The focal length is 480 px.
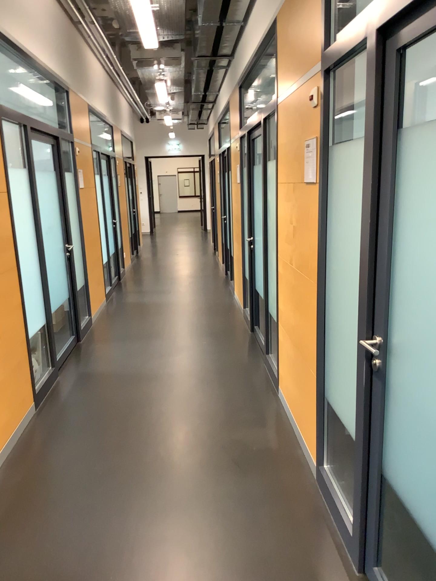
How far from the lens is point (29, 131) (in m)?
3.93

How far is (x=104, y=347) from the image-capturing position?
4.82 meters

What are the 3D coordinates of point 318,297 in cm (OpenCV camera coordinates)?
(51, 7, 244)

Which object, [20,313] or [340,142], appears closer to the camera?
[340,142]

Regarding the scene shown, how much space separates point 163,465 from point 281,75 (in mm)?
2290

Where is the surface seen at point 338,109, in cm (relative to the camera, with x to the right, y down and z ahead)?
(52, -75, 207)

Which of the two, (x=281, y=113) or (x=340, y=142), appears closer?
(x=340, y=142)

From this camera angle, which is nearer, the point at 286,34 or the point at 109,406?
the point at 286,34

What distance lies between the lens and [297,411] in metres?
3.05

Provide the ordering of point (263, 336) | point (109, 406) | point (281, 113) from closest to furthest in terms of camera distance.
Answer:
point (281, 113)
point (109, 406)
point (263, 336)

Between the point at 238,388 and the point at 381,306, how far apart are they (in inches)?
90.3

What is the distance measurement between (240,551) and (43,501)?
3.53 ft

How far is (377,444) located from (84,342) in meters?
3.76

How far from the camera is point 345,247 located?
6.42 ft

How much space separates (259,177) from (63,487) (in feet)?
10.5

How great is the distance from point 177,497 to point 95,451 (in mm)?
702

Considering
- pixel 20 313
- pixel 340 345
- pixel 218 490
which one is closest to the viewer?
pixel 340 345

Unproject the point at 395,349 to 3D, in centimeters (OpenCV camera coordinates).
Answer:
(61, 22, 164)

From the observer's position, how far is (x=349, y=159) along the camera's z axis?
1.94 meters

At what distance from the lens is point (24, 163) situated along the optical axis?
3809mm

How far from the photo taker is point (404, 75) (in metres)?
2.52

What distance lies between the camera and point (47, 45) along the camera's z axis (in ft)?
14.3

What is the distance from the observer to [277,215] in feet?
9.77
